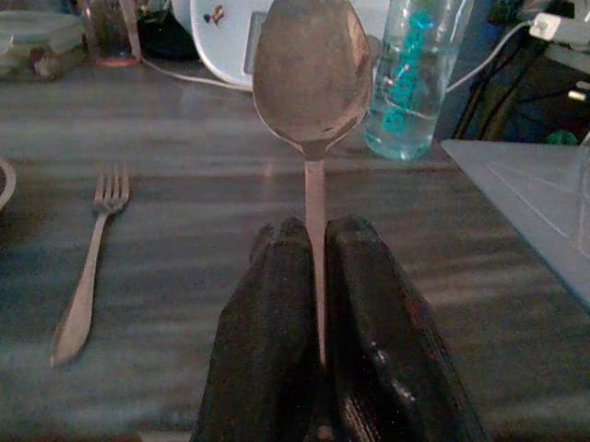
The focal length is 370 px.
what depth is the spot at pixel (144, 121) at
[mm] No need to be exact.
392 mm
what depth is the spot at pixel (88, 204) at
[mm] No need to be exact.
257 mm
what depth is the spot at pixel (78, 371) at
[mm] No need to be exact.
159 mm
what depth is the spot at pixel (466, 136) at
[mm] No need to be exact.
711 mm
what depth is the spot at pixel (394, 140) at
[mm] No need to be exact.
350 mm
what depth is the spot at pixel (445, 184) at
[mm] No need to be exact.
330 mm
